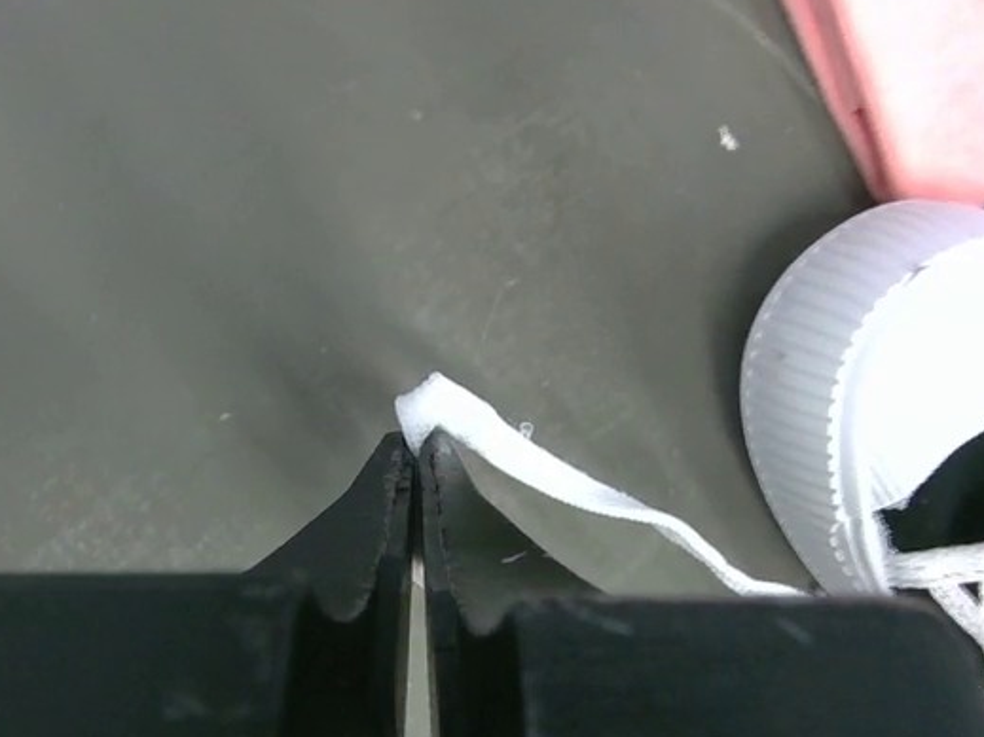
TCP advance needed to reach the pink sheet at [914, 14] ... 0.091 m.
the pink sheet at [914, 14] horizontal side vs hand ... Right.
